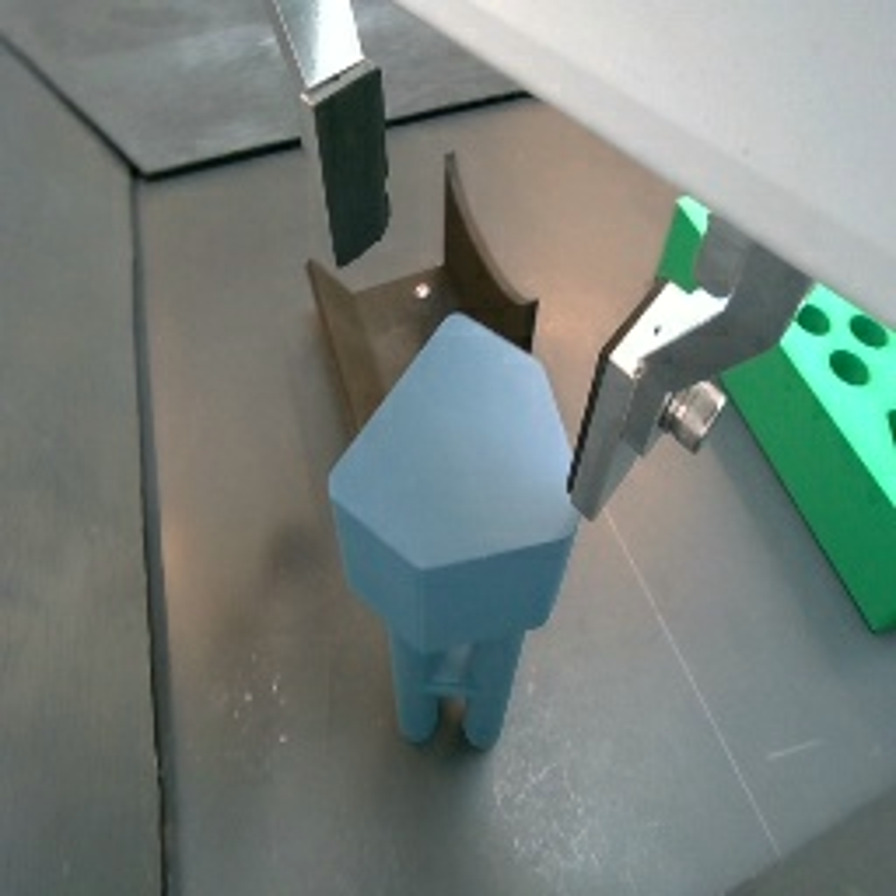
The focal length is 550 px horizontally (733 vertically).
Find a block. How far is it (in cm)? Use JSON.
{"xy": [456, 519], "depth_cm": 13.6}
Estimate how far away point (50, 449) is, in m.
0.278
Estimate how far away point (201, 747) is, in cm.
25.3
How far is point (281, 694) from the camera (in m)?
0.265
